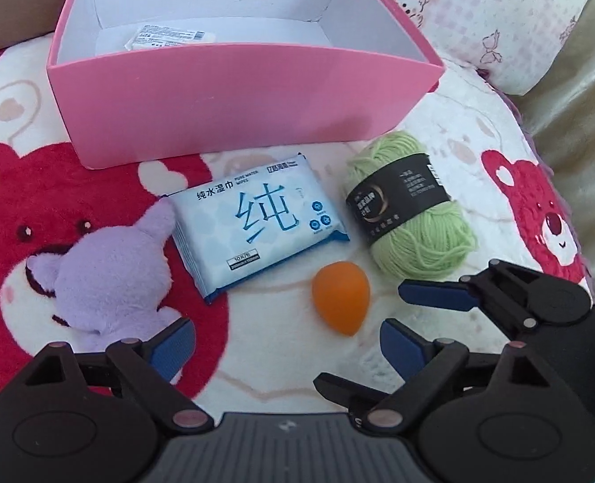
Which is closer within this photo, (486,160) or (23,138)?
(23,138)

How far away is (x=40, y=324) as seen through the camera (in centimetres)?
16.5

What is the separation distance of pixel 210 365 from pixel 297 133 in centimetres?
19.4

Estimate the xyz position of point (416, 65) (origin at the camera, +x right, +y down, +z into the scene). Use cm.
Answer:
(9.2, -13.4, 21.5)

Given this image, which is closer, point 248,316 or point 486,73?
point 248,316

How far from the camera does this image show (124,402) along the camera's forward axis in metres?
0.058

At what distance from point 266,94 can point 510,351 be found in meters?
0.203

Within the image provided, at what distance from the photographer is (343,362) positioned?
226 mm

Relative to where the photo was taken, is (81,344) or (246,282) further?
(246,282)

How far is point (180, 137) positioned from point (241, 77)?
0.069 metres

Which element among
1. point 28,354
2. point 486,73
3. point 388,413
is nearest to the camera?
point 388,413

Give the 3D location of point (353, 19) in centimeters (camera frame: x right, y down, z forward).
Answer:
(6.5, -25.2, 31.1)

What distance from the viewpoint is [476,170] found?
0.360 meters

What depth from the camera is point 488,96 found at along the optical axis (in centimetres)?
45.8

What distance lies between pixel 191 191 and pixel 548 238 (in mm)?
446

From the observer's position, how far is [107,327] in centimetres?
16.0

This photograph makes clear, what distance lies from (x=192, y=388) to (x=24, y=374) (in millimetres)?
140

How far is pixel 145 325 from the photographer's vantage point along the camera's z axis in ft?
0.553

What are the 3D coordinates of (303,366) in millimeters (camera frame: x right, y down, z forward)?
(5, 86, 217)

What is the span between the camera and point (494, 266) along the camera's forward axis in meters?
0.191

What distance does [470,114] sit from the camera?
0.408 metres

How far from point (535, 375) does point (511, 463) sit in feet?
0.121

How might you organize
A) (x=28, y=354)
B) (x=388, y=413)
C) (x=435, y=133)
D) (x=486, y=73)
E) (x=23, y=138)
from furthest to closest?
1. (x=486, y=73)
2. (x=435, y=133)
3. (x=23, y=138)
4. (x=28, y=354)
5. (x=388, y=413)
